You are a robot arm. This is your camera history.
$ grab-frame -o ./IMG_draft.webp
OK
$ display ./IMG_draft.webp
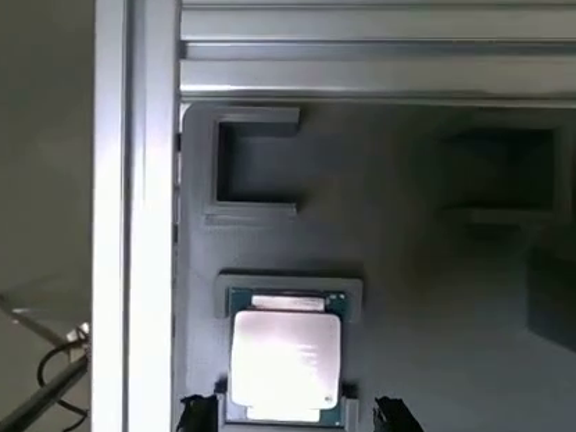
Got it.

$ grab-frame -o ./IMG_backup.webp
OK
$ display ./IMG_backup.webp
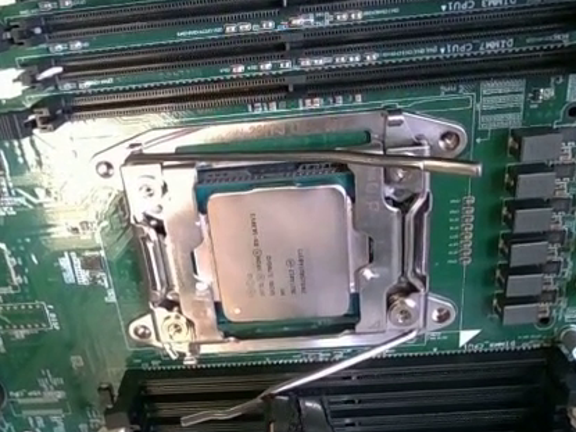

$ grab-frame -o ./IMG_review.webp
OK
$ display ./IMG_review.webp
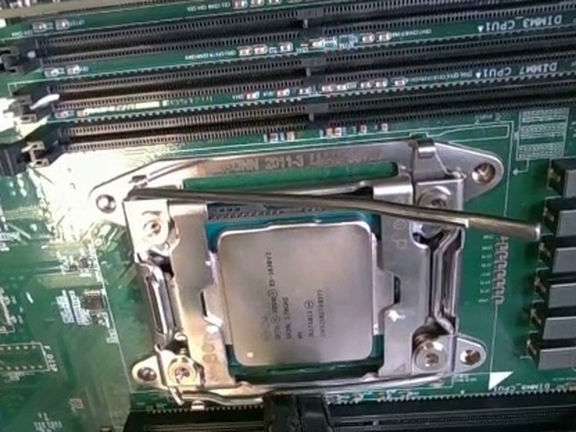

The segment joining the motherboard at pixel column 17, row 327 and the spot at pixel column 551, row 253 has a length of 0.149 m.
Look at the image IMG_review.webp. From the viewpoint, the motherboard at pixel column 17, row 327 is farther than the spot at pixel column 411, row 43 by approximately 0.034 m.
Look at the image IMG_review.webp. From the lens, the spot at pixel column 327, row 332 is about 0.148 m away.
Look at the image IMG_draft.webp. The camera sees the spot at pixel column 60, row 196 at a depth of 1.076 m.
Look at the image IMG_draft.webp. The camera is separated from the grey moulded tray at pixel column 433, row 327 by 0.230 m.
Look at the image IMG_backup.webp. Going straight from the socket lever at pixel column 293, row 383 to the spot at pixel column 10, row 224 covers 0.103 m.
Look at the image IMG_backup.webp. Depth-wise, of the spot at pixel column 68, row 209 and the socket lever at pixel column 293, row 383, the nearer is the spot at pixel column 68, row 209.
